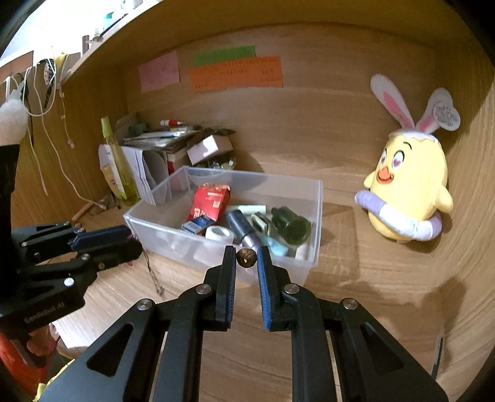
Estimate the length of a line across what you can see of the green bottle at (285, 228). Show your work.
True span ~ 3.5 cm
Opposite edges: (281, 236), (295, 214)
Span in the image = sqrt((295 - 281)**2 + (236 - 214)**2) = 26 px
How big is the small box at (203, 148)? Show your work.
True span ~ 9.5 cm
Opposite edges: (188, 155), (229, 139)
Span in the image = sqrt((229 - 188)**2 + (155 - 139)**2) = 44 px
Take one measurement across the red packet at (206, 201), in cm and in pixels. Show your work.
True span ~ 5.8 cm
Opposite edges: (193, 198), (225, 207)
Span in the image = sqrt((225 - 193)**2 + (207 - 198)**2) = 33 px
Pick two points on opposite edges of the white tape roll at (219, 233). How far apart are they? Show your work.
True span ~ 4.0 cm
Opposite edges: (206, 230), (234, 236)
Span in the image = sqrt((234 - 206)**2 + (236 - 230)**2) = 29 px
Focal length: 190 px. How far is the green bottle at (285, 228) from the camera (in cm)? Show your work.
Distance from the camera = focal length * true span / span in the image = 190 * 3.5 / 26 = 25.6 cm
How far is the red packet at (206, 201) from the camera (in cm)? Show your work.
Distance from the camera = focal length * true span / span in the image = 190 * 5.8 / 33 = 33.4 cm
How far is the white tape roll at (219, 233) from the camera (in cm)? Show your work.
Distance from the camera = focal length * true span / span in the image = 190 * 4.0 / 29 = 26.2 cm
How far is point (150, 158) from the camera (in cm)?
34.0
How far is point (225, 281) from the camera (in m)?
0.084
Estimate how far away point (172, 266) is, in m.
0.259
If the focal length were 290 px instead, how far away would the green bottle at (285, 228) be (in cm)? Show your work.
Distance from the camera = focal length * true span / span in the image = 290 * 3.5 / 26 = 39.0 cm
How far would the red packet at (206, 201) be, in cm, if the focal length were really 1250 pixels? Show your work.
Distance from the camera = focal length * true span / span in the image = 1250 * 5.8 / 33 = 219.7 cm
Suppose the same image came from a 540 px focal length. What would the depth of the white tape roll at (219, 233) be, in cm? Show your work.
Distance from the camera = focal length * true span / span in the image = 540 * 4.0 / 29 = 74.5 cm
